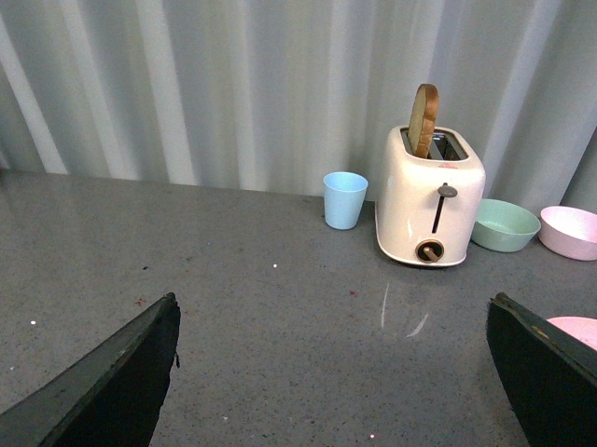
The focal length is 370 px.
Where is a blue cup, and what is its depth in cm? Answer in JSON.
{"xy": [344, 199], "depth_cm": 61.8}
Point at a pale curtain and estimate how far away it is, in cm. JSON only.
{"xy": [233, 84], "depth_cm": 66.6}
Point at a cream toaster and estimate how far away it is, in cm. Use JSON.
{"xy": [431, 200], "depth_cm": 49.7}
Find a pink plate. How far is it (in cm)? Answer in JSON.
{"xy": [576, 328], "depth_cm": 43.7}
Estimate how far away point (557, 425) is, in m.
0.076
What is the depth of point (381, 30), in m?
0.617
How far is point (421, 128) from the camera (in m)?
0.527
